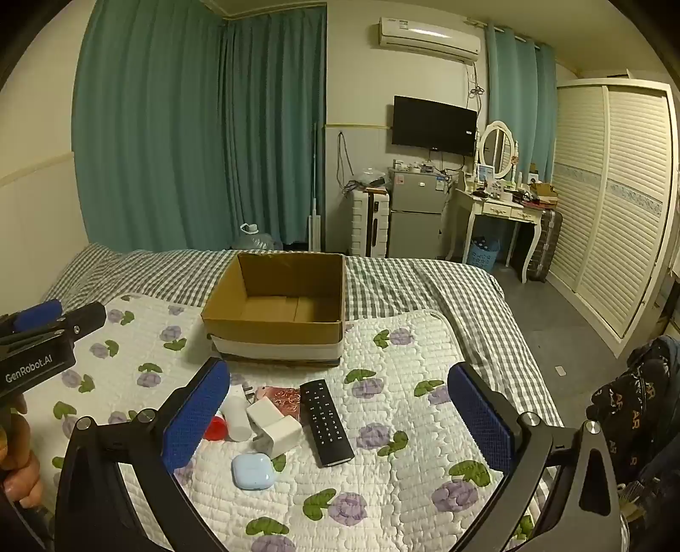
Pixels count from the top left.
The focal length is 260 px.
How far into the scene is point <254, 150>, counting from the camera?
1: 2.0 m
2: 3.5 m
1

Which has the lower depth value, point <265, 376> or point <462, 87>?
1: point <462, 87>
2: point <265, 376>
2

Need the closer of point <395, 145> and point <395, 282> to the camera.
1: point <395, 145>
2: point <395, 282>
2

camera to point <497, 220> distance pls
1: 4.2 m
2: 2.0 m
2

